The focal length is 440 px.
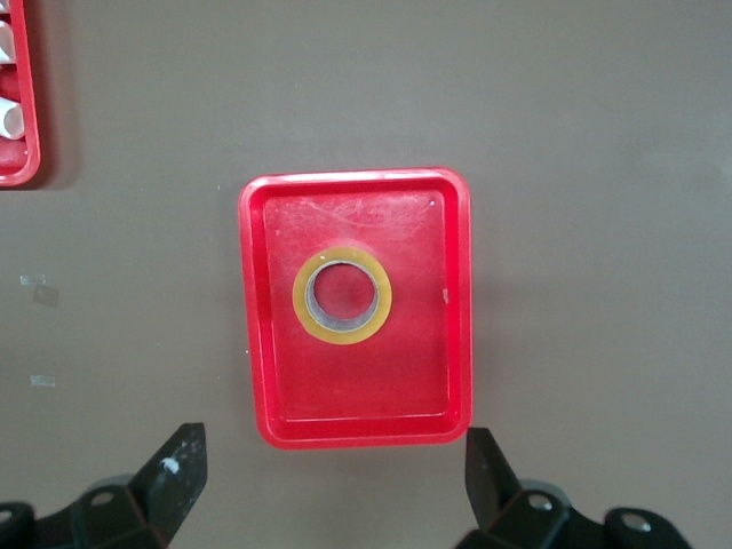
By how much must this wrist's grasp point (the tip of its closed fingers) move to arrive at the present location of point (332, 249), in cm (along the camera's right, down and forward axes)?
(-3.1, -9.0, 33.8)

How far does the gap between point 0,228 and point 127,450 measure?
1.059 feet

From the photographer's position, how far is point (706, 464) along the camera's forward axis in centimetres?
58.1

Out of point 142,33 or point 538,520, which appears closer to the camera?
point 538,520

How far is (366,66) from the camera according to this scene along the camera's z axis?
20.28 inches

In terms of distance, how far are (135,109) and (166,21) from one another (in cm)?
10.7

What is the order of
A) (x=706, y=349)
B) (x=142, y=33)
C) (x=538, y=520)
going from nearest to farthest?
(x=538, y=520) → (x=142, y=33) → (x=706, y=349)

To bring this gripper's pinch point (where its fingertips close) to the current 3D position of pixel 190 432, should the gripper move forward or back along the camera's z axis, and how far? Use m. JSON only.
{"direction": "back", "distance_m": 0.023}

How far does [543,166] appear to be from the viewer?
0.53m

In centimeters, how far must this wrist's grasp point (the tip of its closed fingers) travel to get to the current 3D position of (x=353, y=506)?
49.5

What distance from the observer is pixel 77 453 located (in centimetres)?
58.3

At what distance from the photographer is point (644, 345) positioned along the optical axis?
55.9 centimetres

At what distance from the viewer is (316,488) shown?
0.59m

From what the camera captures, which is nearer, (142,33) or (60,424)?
(142,33)

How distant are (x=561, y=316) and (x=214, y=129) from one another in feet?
1.58

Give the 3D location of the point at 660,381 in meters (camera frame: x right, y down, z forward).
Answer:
(0.376, 0.136, 0.566)

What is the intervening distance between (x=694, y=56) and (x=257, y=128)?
519mm

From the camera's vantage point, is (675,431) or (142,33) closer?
(142,33)

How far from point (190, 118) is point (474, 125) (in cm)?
33.7

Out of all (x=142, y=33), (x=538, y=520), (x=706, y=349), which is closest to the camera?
(x=538, y=520)

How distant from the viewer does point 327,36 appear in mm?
511

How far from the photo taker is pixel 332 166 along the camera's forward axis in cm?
53.1

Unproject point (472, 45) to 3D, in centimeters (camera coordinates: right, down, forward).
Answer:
(12.1, -26.9, 51.1)

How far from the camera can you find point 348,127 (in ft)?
1.72

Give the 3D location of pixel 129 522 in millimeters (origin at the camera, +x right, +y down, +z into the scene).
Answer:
(-54, 56, 99)

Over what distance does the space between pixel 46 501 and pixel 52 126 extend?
1.614 feet

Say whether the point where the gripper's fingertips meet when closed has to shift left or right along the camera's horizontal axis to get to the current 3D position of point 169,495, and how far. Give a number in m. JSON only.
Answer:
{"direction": "left", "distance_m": 0.045}
